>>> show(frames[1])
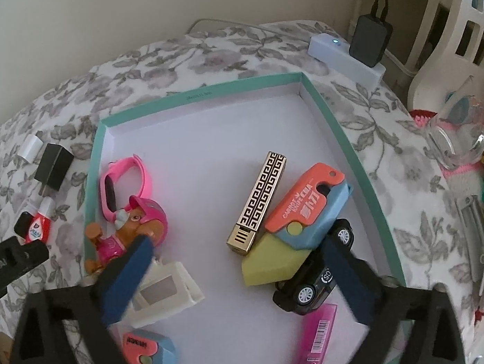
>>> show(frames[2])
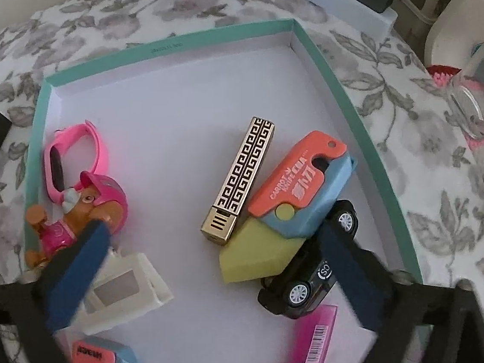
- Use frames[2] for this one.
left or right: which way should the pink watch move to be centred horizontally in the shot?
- Right
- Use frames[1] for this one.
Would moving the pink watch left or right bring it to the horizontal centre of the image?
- Right
